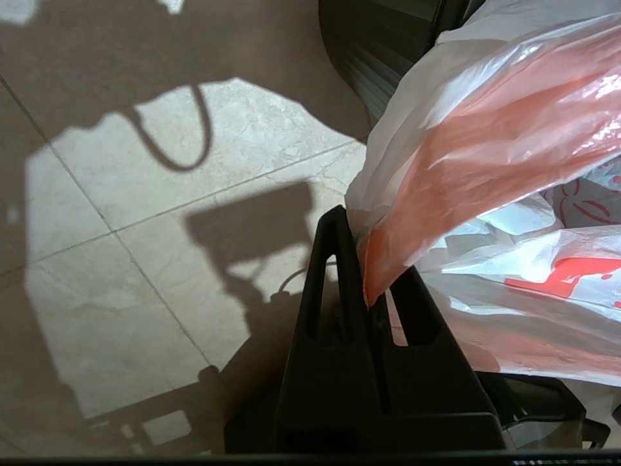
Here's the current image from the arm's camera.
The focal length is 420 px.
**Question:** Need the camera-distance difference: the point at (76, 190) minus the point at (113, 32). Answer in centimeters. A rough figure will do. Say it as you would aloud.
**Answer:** seven centimetres

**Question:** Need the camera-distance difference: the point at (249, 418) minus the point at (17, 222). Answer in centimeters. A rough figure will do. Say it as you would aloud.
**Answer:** seventeen centimetres

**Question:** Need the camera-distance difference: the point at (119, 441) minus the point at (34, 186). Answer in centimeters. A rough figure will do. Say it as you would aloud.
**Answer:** twenty-one centimetres

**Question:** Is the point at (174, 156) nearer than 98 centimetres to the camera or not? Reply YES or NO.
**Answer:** YES

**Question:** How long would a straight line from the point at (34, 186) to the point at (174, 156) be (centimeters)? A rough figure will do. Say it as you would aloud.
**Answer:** fourteen centimetres

